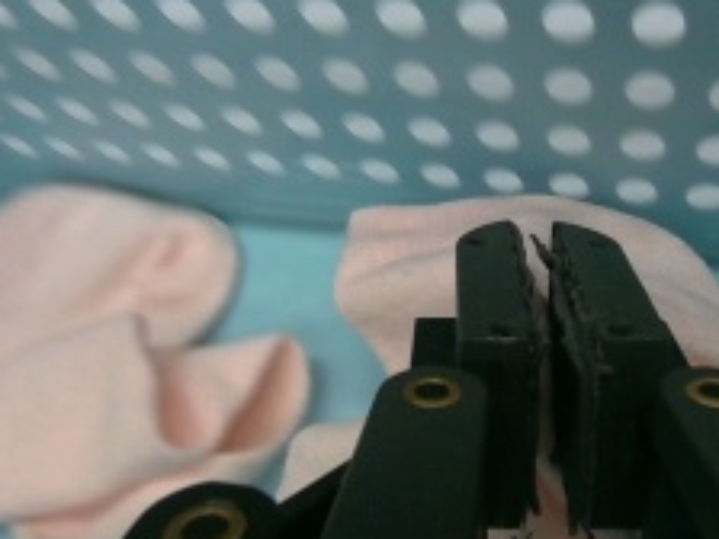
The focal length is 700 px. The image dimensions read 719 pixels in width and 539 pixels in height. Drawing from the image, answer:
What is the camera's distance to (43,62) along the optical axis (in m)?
0.167

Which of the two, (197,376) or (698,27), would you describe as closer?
(698,27)

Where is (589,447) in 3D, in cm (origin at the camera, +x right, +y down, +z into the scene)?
(2.6, 2.0, 7.7)

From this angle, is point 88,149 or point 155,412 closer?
point 155,412

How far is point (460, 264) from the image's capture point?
0.317 feet

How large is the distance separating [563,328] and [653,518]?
2.6 cm

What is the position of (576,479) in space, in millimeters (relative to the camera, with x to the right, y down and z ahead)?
(26, 25, 81)

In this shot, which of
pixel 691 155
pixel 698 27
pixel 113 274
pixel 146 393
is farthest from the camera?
pixel 113 274

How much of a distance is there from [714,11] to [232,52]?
0.092 meters

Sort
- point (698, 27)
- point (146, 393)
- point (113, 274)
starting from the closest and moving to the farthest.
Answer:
1. point (698, 27)
2. point (146, 393)
3. point (113, 274)

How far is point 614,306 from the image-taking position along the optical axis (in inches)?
3.25

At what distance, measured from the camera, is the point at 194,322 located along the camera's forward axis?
0.181m

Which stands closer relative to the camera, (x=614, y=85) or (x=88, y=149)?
(x=614, y=85)

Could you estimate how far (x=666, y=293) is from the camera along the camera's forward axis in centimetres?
12.4

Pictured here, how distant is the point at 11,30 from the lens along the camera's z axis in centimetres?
15.9

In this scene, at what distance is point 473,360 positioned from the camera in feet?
0.260

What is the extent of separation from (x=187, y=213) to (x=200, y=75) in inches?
1.93

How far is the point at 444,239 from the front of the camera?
0.513ft

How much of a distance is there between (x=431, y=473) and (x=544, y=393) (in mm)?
36

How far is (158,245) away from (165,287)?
1.1cm

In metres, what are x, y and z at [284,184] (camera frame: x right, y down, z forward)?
(-0.018, -0.022, 0.182)

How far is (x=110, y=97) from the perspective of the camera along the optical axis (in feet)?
0.559
